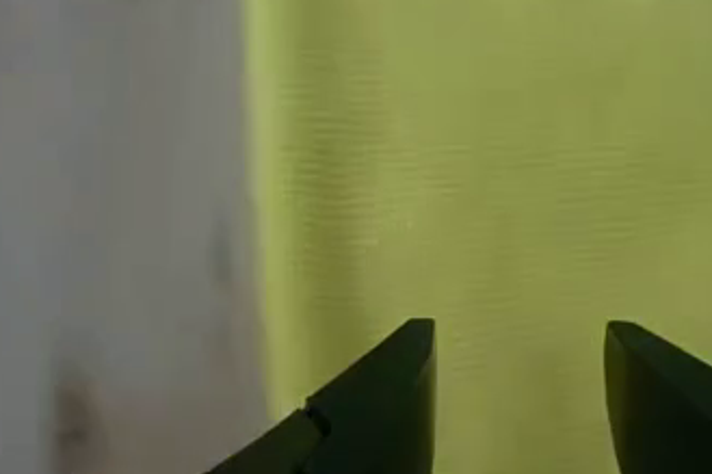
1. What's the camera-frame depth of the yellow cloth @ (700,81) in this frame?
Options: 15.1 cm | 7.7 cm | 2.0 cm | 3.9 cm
15.1 cm
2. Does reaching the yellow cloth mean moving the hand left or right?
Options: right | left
right
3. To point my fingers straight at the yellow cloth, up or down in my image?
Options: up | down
up
